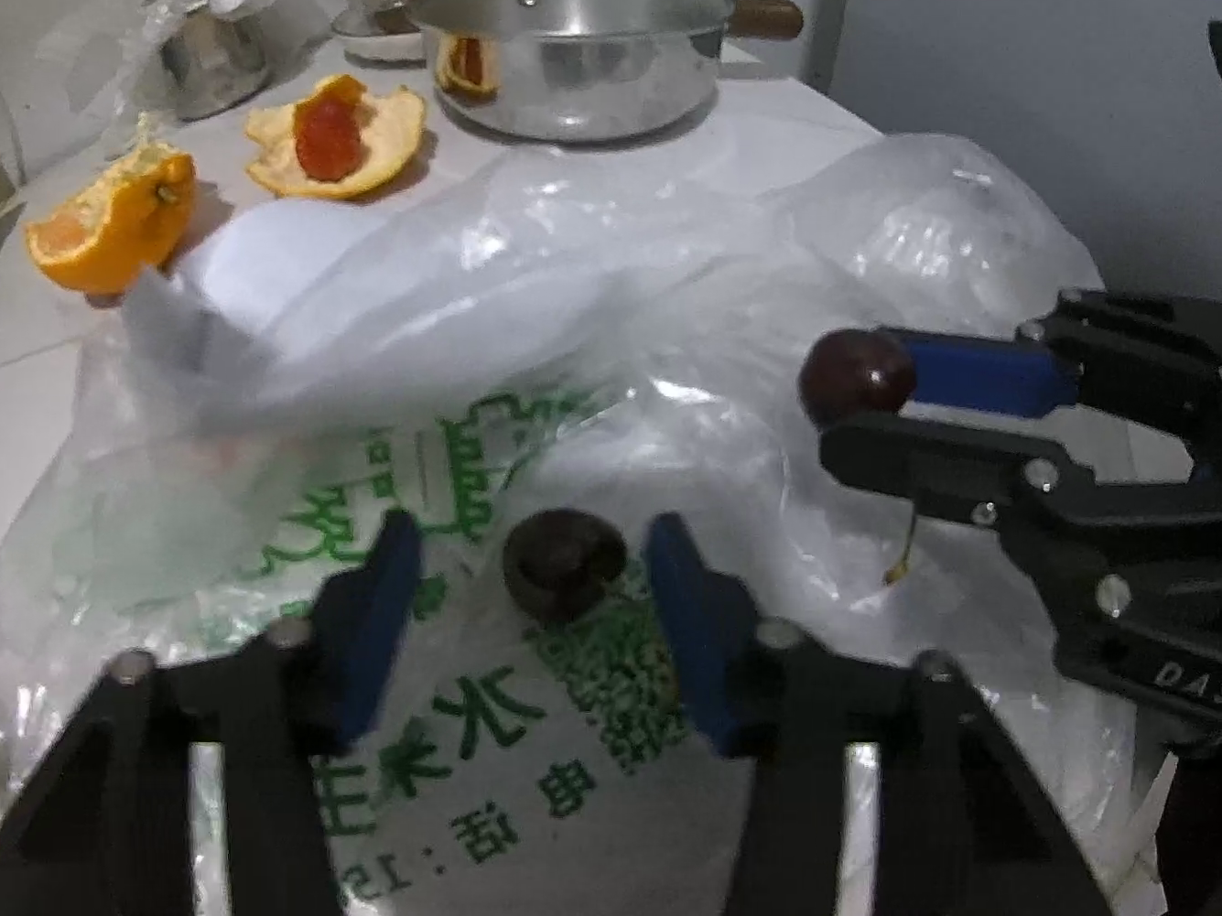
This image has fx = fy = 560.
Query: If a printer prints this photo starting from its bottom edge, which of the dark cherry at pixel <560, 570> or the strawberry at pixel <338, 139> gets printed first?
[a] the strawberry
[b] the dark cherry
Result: b
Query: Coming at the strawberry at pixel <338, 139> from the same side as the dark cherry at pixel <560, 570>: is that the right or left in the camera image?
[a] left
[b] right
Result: b
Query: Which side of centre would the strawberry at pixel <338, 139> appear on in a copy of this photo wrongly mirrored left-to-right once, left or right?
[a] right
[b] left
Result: a
